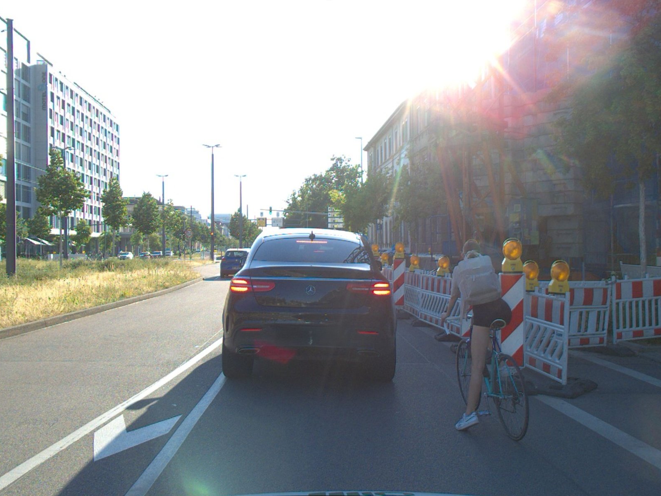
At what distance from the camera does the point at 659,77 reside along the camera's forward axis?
11120mm

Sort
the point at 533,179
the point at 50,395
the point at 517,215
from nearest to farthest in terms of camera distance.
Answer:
1. the point at 50,395
2. the point at 517,215
3. the point at 533,179

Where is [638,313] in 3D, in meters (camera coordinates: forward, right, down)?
(11.12, 5.11, 1.05)

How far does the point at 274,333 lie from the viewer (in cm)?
694

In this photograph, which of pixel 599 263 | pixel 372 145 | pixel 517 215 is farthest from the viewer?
pixel 372 145

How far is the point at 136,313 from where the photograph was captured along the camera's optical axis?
15.1m

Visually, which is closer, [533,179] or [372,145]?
[533,179]

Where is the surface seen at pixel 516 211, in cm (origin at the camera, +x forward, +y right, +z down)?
(1511, 421, -79)

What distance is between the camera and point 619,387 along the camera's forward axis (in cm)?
771

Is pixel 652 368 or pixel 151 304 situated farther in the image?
pixel 151 304

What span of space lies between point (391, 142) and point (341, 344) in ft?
180

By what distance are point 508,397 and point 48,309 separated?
10.8 metres

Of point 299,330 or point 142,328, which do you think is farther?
point 142,328

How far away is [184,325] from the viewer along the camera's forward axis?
501 inches

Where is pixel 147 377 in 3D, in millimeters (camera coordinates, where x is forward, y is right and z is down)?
(7760, -2128, 1442)

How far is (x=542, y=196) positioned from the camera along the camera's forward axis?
16.6 metres

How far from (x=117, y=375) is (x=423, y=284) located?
7340 mm

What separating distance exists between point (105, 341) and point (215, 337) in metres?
1.74

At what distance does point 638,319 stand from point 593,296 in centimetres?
157

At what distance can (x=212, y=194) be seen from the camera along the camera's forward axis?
241 feet

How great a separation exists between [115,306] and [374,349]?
1043cm

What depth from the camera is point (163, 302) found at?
18086mm

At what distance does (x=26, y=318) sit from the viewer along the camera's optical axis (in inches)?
470
